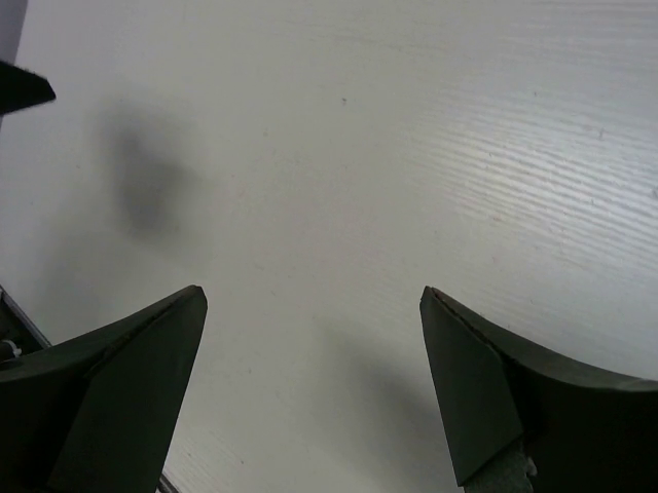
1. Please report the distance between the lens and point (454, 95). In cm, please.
23
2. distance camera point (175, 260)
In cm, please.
35
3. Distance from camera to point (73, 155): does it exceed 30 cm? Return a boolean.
True
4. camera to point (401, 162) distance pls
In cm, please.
24
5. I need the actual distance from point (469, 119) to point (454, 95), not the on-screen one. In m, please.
0.02
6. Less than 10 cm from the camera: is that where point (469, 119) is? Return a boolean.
False
